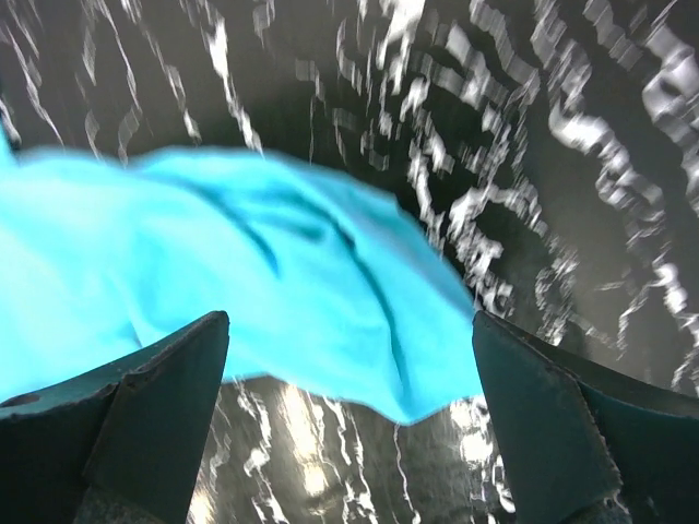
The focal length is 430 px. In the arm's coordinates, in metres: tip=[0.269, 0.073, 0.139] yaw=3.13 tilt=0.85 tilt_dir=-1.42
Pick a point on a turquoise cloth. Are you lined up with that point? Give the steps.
Turquoise cloth: pixel (345, 308)
Going straight down, the gripper lands at: (384, 293)
Gap right in the image ≈ -0.024 m
Gap up in the image ≈ -0.009 m
Image right, in the arm's axes = (cos(yaw), sin(yaw)) = (cos(3.13), sin(3.13)) = (-1.000, 0.012)
Image up, in the arm's axes = (-sin(yaw), cos(yaw)) = (-0.012, -1.000)
Move = gap right × image right + gap up × image up = -0.024 × (-1.000, 0.012) + (-0.009) × (-0.012, -1.000) = (0.024, 0.009) m
Goal = tip + move = (0.269, 0.073) + (0.024, 0.009) = (0.293, 0.082) m
Distance to move = √(0.024² + 0.009²) = 0.026 m
Lined up (within 0.02 m)? 0.026 ≥ 0.02, so no
